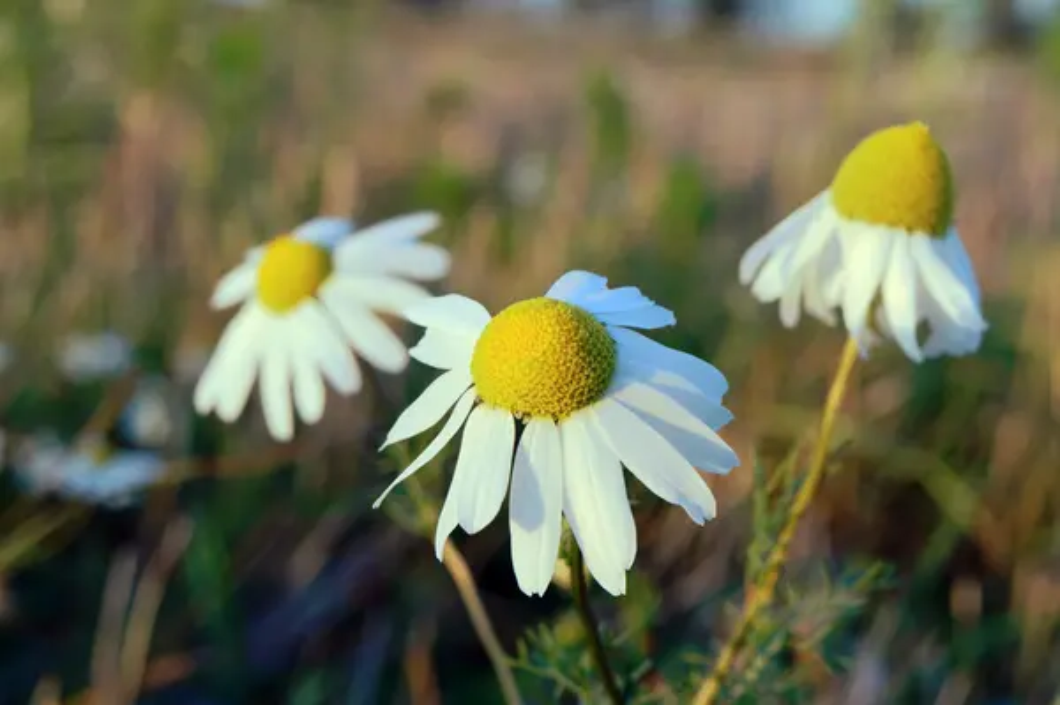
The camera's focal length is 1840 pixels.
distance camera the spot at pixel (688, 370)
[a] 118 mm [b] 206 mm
a
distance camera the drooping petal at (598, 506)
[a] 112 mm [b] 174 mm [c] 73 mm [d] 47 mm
a
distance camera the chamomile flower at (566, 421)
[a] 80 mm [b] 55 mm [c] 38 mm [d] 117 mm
d
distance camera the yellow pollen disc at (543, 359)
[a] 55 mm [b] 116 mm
b
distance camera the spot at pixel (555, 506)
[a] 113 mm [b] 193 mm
a
